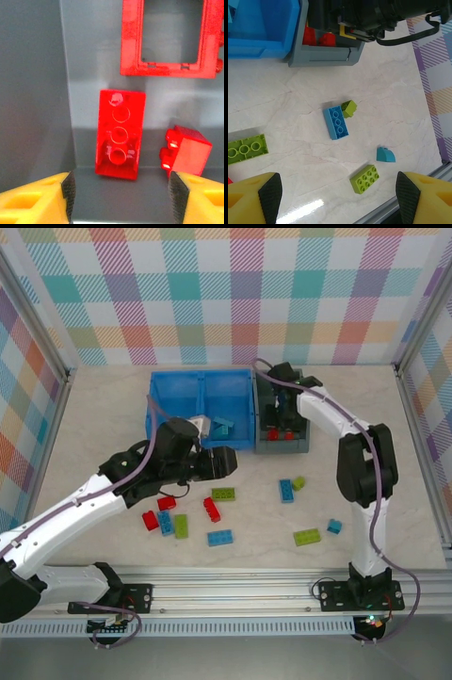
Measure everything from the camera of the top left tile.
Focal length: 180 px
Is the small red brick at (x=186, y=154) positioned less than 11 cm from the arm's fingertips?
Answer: yes
